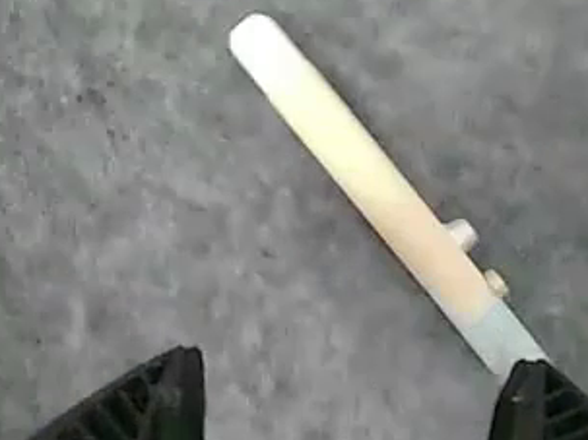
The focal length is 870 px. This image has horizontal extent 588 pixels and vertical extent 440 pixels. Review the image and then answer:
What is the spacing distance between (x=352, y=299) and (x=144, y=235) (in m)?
0.049

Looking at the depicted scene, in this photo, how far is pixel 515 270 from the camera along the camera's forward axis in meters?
0.206

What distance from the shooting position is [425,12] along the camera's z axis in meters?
0.200

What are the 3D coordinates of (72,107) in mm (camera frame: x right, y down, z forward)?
(-48, -24, 187)

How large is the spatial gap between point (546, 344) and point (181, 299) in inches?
3.41

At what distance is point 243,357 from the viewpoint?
0.642 feet

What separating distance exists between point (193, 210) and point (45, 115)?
37mm

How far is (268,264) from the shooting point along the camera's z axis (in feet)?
0.643

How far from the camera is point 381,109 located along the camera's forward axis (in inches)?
7.84

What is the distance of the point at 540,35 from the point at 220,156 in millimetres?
79

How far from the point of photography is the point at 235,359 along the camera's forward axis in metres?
0.196

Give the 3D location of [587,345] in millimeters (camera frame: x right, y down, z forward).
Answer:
(70, 30, 210)

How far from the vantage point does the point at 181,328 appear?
0.634ft

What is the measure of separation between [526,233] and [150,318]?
89 mm

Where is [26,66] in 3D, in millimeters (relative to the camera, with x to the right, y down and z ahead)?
(-57, -33, 186)

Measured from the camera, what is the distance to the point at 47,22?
0.611ft

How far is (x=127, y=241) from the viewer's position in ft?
0.624
